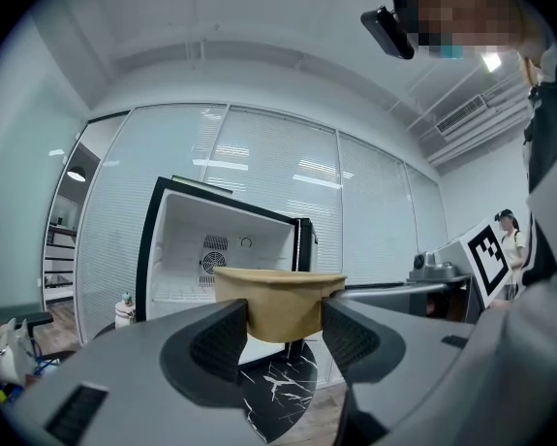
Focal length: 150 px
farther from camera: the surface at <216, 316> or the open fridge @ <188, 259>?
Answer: The open fridge @ <188, 259> sits farther back.
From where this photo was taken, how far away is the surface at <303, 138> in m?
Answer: Estimated at 1.228m.
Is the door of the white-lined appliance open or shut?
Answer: open
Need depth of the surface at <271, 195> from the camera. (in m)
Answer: Its depth is about 1.033m.
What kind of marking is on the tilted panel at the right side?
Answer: a black and white square-patterned marker
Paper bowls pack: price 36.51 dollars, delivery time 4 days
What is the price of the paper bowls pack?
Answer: 36.51 dollars
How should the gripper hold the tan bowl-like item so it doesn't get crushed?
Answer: gently, with light pressure
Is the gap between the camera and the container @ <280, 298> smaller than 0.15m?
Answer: yes
